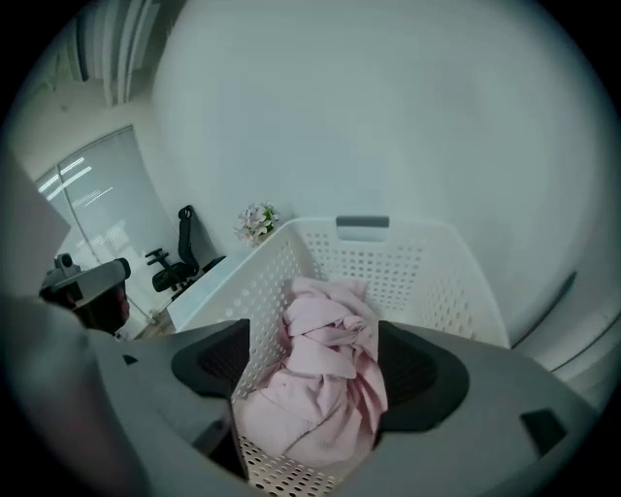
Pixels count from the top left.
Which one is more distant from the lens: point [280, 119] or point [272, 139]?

Point [272, 139].

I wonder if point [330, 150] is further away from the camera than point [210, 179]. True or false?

False.

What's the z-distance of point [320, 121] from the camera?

38.4 cm.

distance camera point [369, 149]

37.1 cm.

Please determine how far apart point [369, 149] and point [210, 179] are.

107.5 cm.

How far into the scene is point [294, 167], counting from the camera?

53.7 cm.

